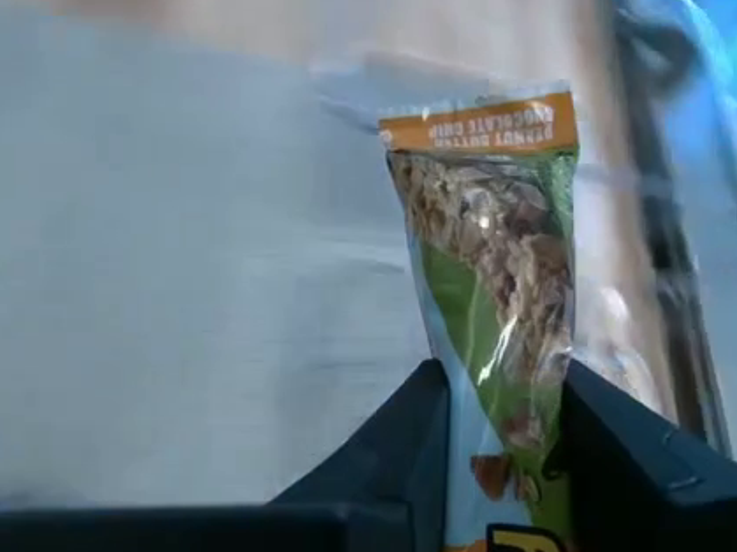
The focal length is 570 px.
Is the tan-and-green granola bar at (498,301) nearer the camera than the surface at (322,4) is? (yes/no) Yes
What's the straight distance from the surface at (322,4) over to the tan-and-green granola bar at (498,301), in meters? 0.335 meters
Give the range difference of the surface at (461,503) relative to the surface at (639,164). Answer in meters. -0.326 meters
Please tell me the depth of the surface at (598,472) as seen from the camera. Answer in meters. 0.071 meters
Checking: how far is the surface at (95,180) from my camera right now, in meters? 0.288 meters
